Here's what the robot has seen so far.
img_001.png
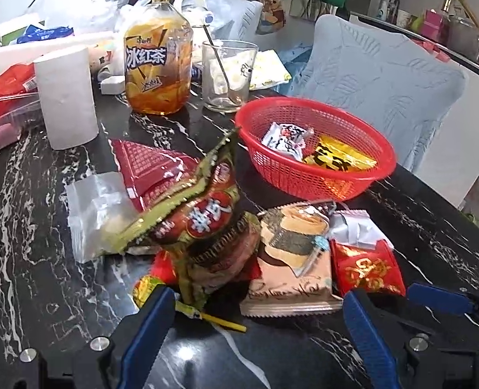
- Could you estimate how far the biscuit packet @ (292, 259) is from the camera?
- 17.8 cm
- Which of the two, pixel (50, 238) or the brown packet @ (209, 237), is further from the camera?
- Pixel (50, 238)
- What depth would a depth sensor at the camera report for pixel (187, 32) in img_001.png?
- 33.2 cm
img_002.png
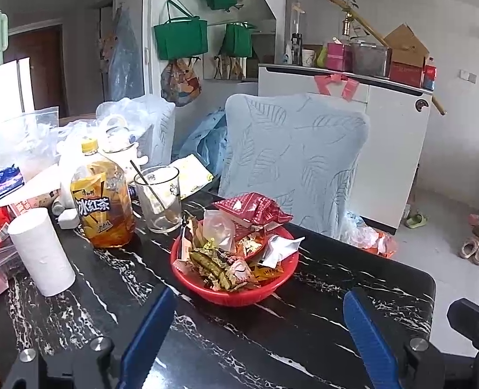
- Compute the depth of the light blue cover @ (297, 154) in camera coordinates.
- 74.1 cm
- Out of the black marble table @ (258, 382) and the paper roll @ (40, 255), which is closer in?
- The black marble table
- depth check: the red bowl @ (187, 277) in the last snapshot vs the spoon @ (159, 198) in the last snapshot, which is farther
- The spoon
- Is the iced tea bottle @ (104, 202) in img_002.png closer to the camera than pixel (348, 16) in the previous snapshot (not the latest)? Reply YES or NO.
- YES
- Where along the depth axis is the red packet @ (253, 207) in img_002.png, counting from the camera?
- 37.6 cm
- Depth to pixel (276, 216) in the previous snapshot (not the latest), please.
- 21.7 cm
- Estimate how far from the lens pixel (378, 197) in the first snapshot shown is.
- 29.1 cm
